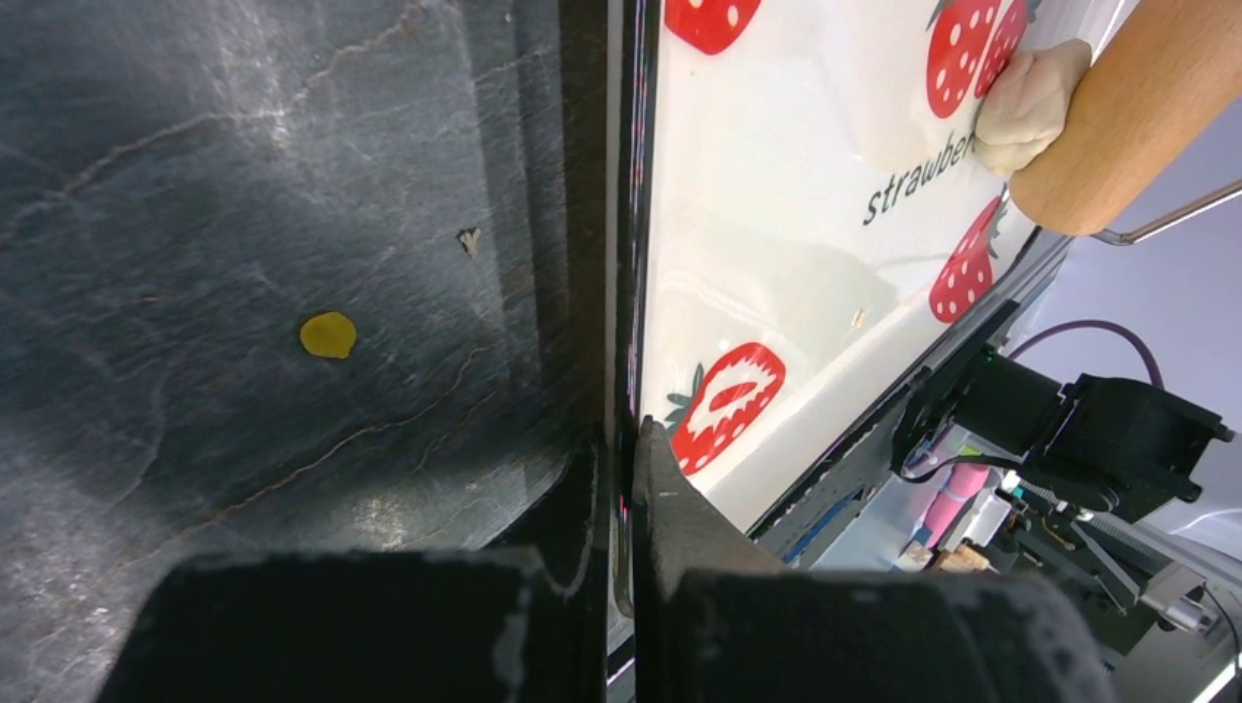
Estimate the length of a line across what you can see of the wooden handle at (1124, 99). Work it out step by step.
Real size: about 4.1 cm
Edge pixels: (1087, 72), (1184, 145)
Size in the image = sqrt((1184 - 1087)^2 + (145 - 72)^2) = 121 px
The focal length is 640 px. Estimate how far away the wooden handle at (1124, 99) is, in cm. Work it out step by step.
Distance = focal length * real size / size in the image = 640 * 4.1 / 121 = 21.7 cm
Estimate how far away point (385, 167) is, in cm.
8.2
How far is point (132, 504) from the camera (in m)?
0.079
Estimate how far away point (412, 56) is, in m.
0.077
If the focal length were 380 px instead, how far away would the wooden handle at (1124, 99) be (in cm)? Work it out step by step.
Distance = focal length * real size / size in the image = 380 * 4.1 / 121 = 12.9 cm
